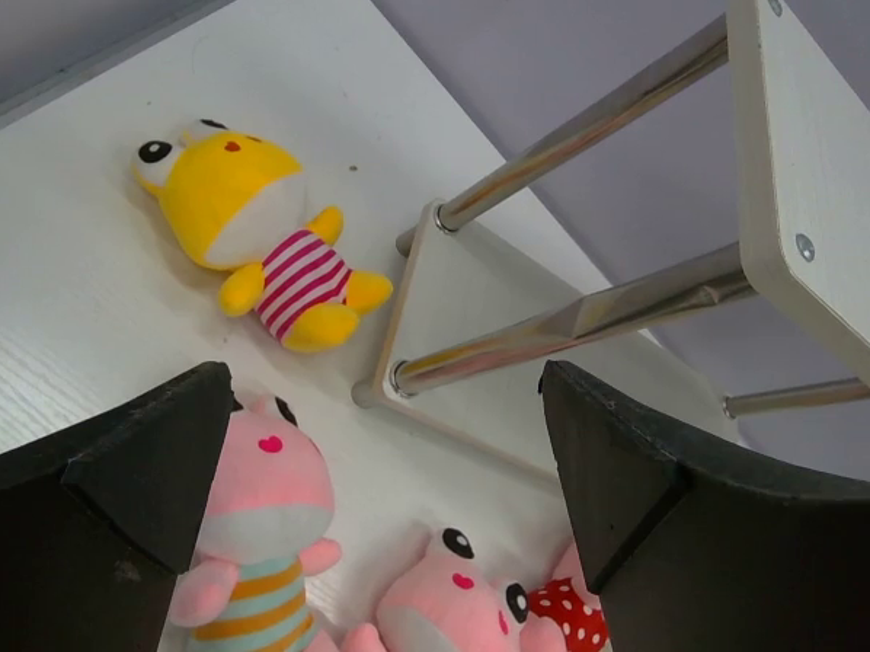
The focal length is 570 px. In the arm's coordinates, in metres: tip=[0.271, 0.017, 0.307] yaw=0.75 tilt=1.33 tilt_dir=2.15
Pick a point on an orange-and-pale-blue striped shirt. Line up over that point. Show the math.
Orange-and-pale-blue striped shirt: pixel (266, 616)
Going straight down, the gripper lands at: (146, 477)
Gap right in the image ≈ 0.065 m
Gap up in the image ≈ -0.081 m
Image right, in the arm's axes = (cos(yaw), sin(yaw)) = (cos(0.75), sin(0.75)) = (0.732, 0.682)
Image up, in the arm's axes = (-sin(yaw), cos(yaw)) = (-0.682, 0.732)
Move = gap right · image right + gap up · image up = 0.065 · (0.732, 0.682) + (-0.081) · (-0.682, 0.732) = (0.103, -0.015) m
Goal = tip + move = (0.271, 0.017) + (0.103, -0.015) = (0.374, 0.002) m
Distance to move = √(0.103² + (-0.015)²) = 0.104 m
Lined up before moving (within 0.02 m)? 0.104 ≥ 0.02, so no
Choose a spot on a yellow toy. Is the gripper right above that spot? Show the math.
Yellow toy: pixel (227, 189)
Going straight down, the gripper lands at: (146, 477)
Gap right in the image ≈ 0.008 m
Gap up in the image ≈ 0.184 m
Image right, in the arm's axes = (cos(yaw), sin(yaw)) = (cos(0.75), sin(0.75)) = (0.732, 0.682)
Image up, in the arm's axes = (-sin(yaw), cos(yaw)) = (-0.682, 0.732)
Move = gap right · image right + gap up · image up = 0.008 · (0.732, 0.682) + 0.184 · (-0.682, 0.732) = (-0.120, 0.140) m
Goal = tip + move = (0.271, 0.017) + (-0.120, 0.140) = (0.151, 0.157) m
Distance to move = √((-0.120)² + 0.140²) = 0.184 m
Lined up (within 0.02 m)? 0.184 ≥ 0.02, so no
